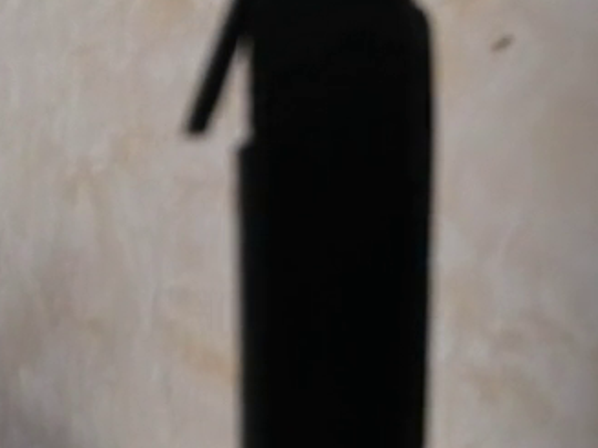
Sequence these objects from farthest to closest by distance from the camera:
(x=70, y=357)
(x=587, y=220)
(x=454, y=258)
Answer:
(x=70, y=357) → (x=454, y=258) → (x=587, y=220)

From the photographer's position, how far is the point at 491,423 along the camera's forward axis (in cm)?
18.6

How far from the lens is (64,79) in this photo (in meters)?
0.39

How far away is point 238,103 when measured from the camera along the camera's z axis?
26.6 cm

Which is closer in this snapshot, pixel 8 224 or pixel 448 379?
pixel 448 379

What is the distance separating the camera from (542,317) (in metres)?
0.17

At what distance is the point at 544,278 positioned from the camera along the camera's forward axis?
0.571 ft

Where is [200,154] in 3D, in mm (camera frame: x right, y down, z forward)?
(-30, -21, 286)

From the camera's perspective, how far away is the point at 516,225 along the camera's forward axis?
7.06 inches

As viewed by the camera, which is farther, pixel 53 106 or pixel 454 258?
pixel 53 106

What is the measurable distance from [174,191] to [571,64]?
0.534ft

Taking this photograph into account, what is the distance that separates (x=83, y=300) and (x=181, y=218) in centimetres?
9.5

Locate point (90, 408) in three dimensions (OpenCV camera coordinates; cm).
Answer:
(-8.4, 7.5, 36.9)

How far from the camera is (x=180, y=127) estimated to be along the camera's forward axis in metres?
0.30

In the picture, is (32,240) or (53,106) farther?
(32,240)

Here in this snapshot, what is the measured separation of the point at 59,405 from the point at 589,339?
290mm

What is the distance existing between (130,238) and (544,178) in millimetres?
190

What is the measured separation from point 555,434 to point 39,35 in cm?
31.9

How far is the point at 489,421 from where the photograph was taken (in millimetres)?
187

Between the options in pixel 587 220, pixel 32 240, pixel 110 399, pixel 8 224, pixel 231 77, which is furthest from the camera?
pixel 8 224

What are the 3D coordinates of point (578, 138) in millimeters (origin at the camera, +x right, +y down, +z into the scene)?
(51, -16, 167)

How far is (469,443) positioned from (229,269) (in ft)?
0.34

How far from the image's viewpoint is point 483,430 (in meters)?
0.19
